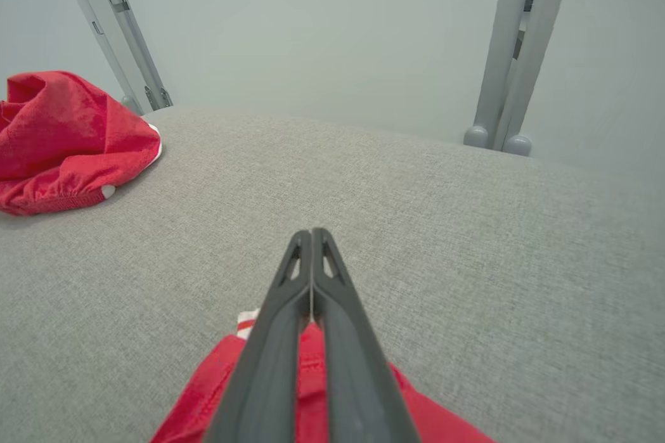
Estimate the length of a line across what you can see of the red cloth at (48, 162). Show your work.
Real size ≈ 15.6 cm
Edges: (11, 213), (102, 91)
Size in the image = √((102 − 11)² + (213 − 91)²) = 152 px
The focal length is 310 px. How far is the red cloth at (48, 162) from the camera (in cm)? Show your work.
Distance = focal length × real size / size in the image = 310 × 15.6 / 152 = 31.8 cm
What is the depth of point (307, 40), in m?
0.675
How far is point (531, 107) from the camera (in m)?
0.502
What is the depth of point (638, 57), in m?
0.389
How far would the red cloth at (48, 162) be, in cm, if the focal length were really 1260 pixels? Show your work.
Distance = focal length × real size / size in the image = 1260 × 15.6 / 152 = 129.3 cm
